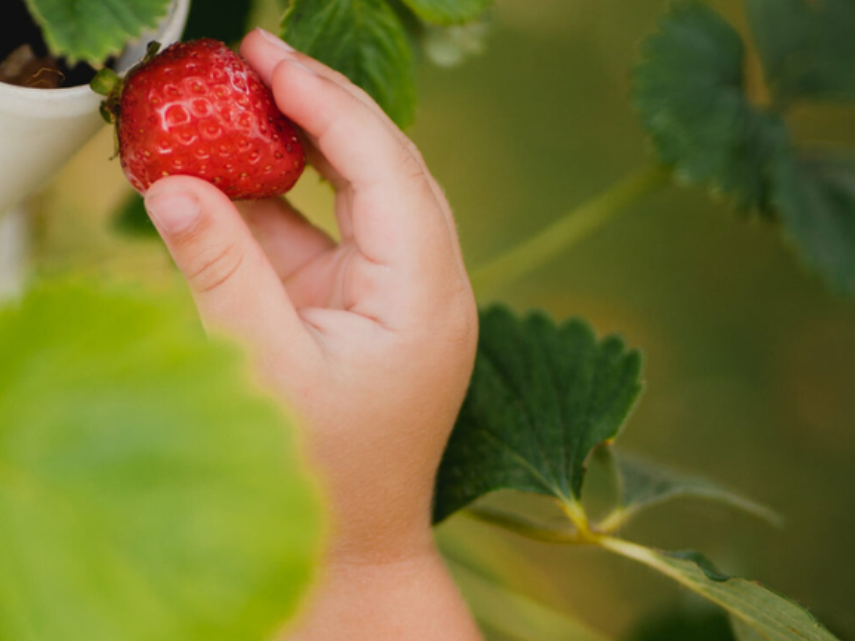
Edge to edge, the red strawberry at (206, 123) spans 2.6 centimeters.
